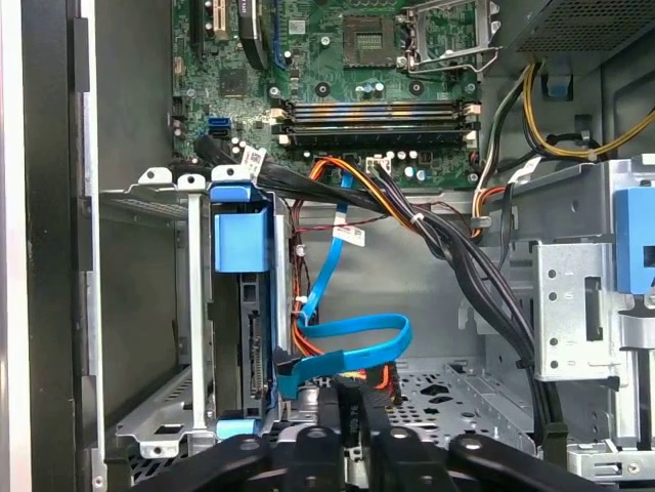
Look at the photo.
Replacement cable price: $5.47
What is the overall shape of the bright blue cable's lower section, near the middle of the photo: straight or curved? Curved, like a loop
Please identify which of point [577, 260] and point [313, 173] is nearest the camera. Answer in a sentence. Between point [577, 260] and point [313, 173], the one that comes first in depth is point [577, 260].
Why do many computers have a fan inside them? A fan moves air through the computer to keep its parts from overheating.
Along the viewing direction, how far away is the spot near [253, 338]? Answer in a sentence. From the lens, the spot near [253, 338] is about 19 centimeters away.
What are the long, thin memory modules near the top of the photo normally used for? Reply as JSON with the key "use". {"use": "holding data temporarily while the computer is running"}
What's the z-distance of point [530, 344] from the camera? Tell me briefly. Point [530, 344] sits 21 centimeters from the camera.
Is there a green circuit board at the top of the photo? Yes, there is
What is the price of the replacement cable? $5.47
